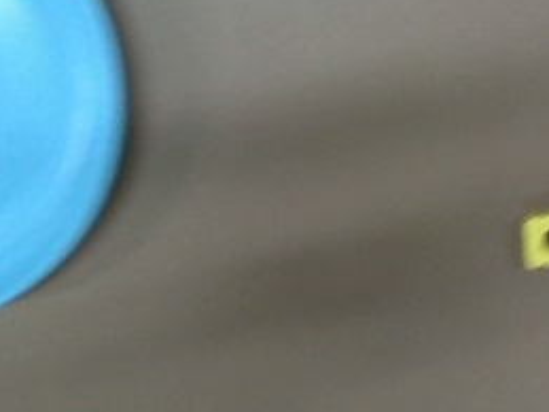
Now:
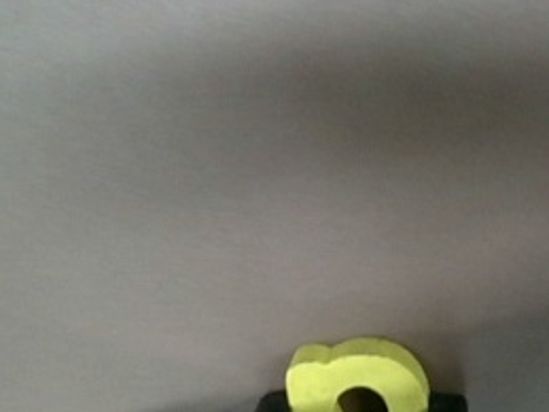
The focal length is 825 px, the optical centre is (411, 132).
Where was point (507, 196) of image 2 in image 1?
out of view
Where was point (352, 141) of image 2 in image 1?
[545, 128]
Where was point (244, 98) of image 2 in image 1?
[506, 111]
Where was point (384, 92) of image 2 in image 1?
out of view
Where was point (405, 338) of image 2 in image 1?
out of view
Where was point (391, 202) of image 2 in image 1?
out of view
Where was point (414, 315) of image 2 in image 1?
out of view
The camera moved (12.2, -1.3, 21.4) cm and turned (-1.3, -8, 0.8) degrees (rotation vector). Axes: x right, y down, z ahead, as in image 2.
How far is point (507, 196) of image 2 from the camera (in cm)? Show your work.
Same point in image 1: out of view, so can't triangulate
Depth by eye ≈ 14.6 cm
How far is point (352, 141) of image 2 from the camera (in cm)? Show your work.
Same point in image 1: (545, 128)
Lens distortion: small
With the camera's turn undone = (545, 128) rotated by (1.3, 8, -0.8) degrees = (667, 106)
Shift in x = 667 − 352 = 315 px
Pixels from centre = 667 − 411 = 256 px
Depth = (focal length × move right − pixels from centre × move ahead) ÷ shift = (825 × 12.2 − 256 × 21.4) ÷ 315 = (10065 − 5478.4) ÷ 315 = 4586.6 ÷ 315 = 14.6 cm
